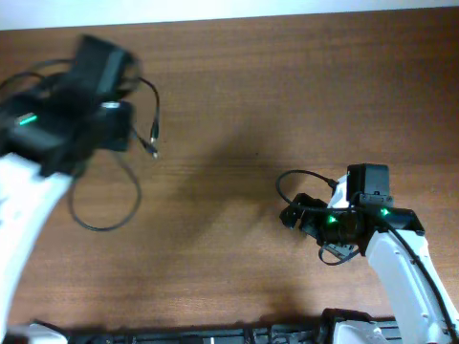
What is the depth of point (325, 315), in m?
0.725
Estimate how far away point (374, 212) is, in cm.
59.7
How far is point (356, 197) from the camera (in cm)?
67.9
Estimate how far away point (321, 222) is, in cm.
75.3
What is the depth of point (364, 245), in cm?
59.8
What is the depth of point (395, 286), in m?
0.522
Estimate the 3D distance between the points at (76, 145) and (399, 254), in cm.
41.2
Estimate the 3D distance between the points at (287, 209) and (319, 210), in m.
0.075
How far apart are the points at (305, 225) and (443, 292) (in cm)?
27.7
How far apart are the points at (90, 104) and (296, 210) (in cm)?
47.4
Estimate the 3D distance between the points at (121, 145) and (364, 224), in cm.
35.0
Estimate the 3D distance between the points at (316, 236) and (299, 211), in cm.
5.2
